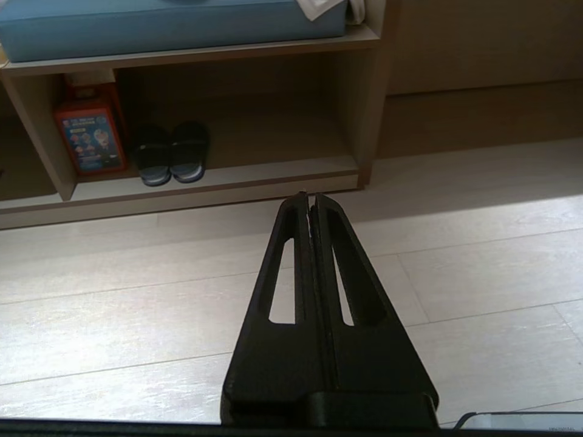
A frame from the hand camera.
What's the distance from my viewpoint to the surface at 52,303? 86.5 cm
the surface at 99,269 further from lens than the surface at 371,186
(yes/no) no
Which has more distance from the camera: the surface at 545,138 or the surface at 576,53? the surface at 576,53
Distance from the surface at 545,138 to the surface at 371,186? 66.6 cm
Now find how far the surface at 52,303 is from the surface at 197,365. 38.1 cm
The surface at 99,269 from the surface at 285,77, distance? 88.9 cm
